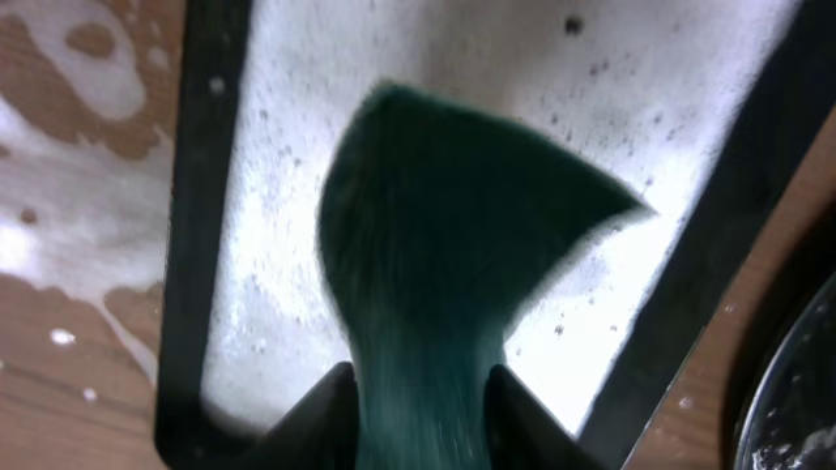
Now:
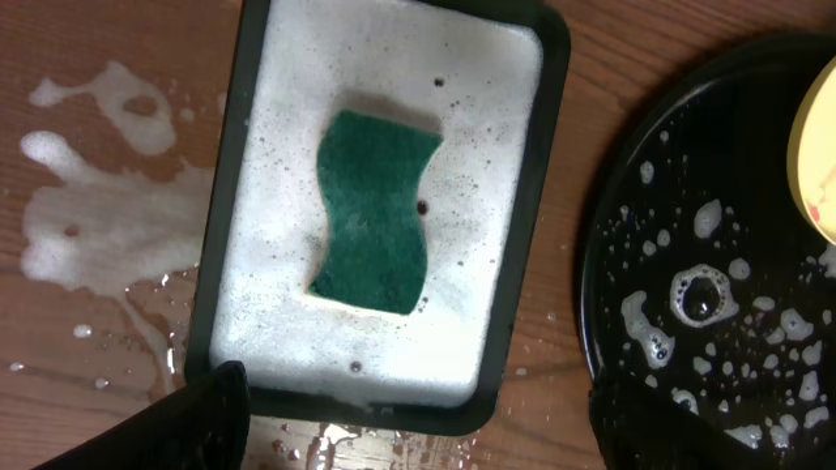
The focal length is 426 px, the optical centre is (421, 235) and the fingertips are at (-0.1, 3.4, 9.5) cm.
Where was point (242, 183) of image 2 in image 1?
[232, 185]
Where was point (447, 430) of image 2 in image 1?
out of view
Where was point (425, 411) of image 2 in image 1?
out of view
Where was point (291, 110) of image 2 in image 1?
[314, 69]
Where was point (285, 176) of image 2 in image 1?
[292, 175]
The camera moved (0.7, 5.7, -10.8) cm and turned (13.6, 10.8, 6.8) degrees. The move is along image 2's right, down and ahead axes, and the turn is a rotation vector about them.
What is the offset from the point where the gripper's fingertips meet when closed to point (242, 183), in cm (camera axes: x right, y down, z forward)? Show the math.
Match in image 1: (232, 185)
Lens distortion: small
With the camera's turn undone = (232, 185) rotated by (-13.6, -10.8, -6.8) degrees = (125, 318)
Parallax in y = 318 − 183 = 135 px
Pixels from centre = 318 − 235 = 83 px
Depth = (focal length × move down − pixels from centre × move ahead) ÷ parallax = (426 × 5.7 − 83 × (-10.8)) ÷ 135 = (2428.2 − (-896.4)) ÷ 135 = 3324.6 ÷ 135 = 24.6 cm
Right of the camera = (x − centre x) × depth ÷ focal length = (242 − 421) × 24.6 ÷ 426 = -10.3 cm
Down from the camera = (y − centre y) × depth ÷ focal length = (183 − 235) × 24.6 ÷ 426 = -3.0 cm
Offset = (right, down, depth) − fingertips = (-10.3, -3.0, 24.6) − (-0.1, 3.4, 9.5) = (-10.2, -6.4, 15.1) cm
Between the fingers? no
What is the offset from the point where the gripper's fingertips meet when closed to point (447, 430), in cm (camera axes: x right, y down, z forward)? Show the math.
Match in image 1: out of view, so can't triangulate
Estimated depth ≈ 27.7 cm
Right of the camera = (x − centre x) × depth ÷ focal length = (447 − 421) × 27.7 ÷ 426 = 1.7 cm
Down from the camera = (y − centre y) × depth ÷ focal length = (430 − 235) × 27.7 ÷ 426 = 12.7 cm
Offset = (right, down, depth) − fingertips = (1.7, 12.7, 27.7) − (-0.1, 3.4, 9.5) = (1.8, 9.3, 18.2) cm
Between the fingers? no
